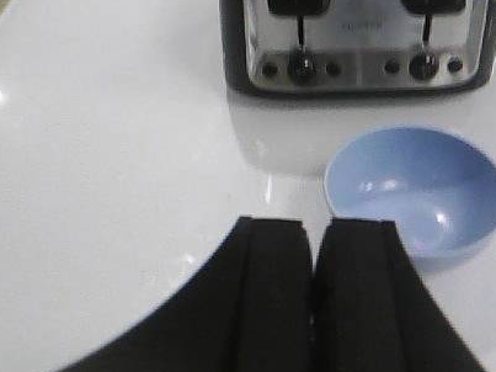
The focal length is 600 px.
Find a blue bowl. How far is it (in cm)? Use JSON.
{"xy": [421, 177], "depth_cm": 50.0}
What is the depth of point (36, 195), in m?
0.515
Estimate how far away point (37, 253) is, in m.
0.469
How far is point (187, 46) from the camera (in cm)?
68.6
